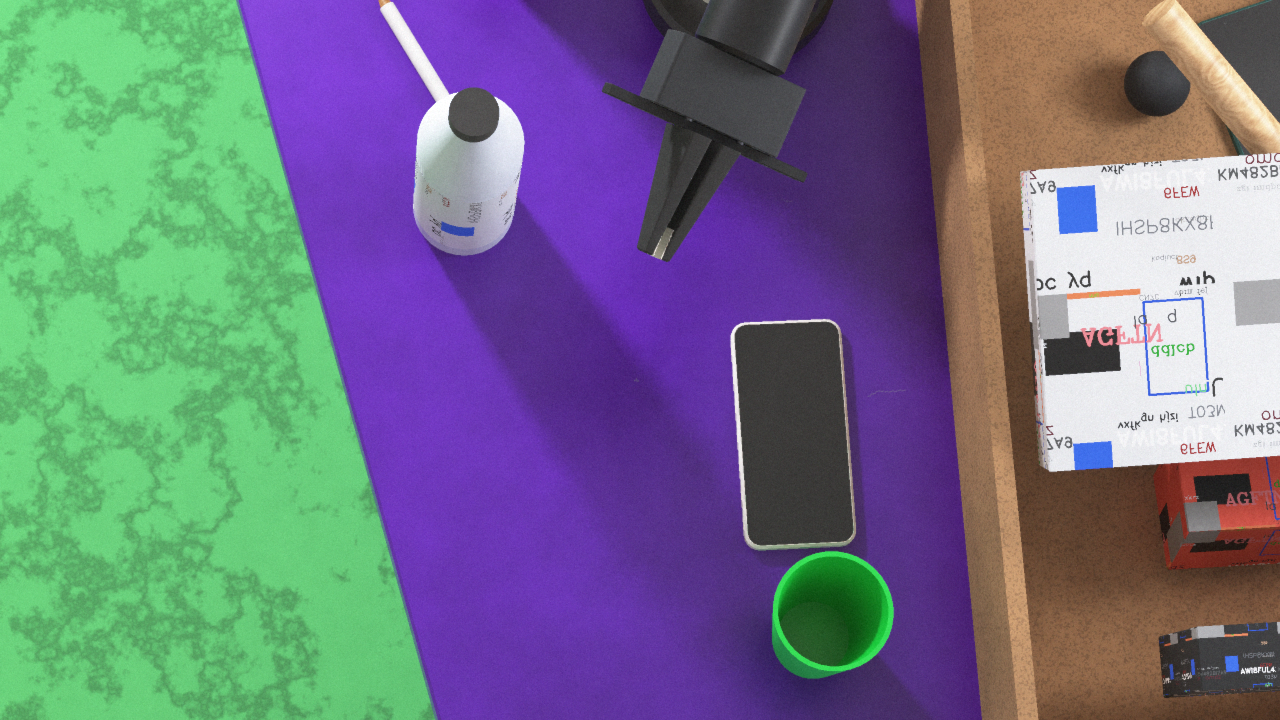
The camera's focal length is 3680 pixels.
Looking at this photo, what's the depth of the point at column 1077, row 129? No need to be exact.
2.4 m

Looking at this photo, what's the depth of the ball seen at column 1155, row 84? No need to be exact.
2.4 m

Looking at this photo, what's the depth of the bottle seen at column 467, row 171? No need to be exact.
2.2 m

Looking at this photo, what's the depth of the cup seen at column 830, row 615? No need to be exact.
2.3 m

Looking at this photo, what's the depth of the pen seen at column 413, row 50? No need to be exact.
2.4 m

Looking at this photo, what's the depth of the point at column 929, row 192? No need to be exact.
2.4 m

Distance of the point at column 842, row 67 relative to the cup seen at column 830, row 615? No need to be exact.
0.4 m

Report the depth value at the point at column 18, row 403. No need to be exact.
3.2 m

